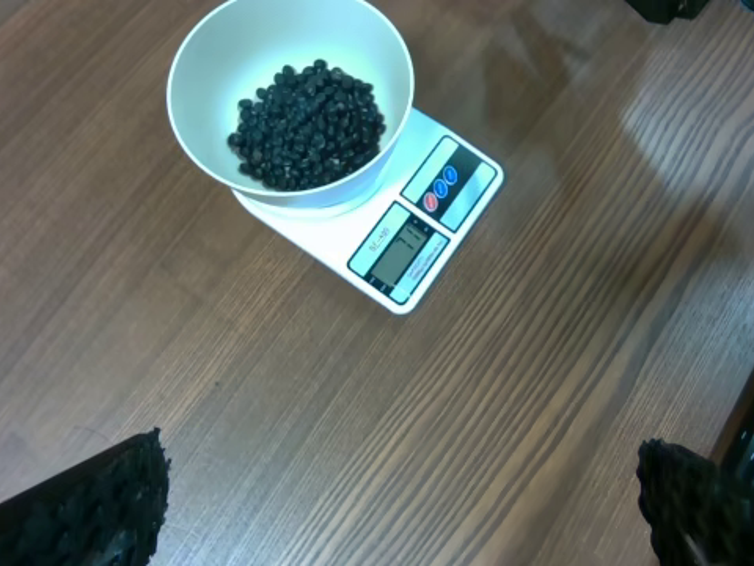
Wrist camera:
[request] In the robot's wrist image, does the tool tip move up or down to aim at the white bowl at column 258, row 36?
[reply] up
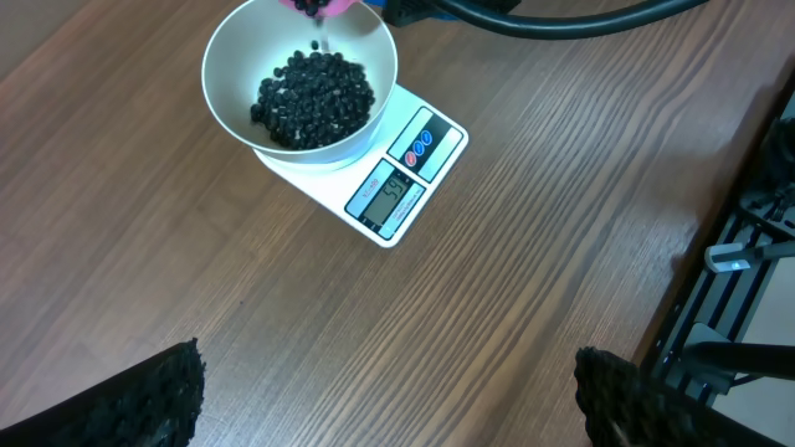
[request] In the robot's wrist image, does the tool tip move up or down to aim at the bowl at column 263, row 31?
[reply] up
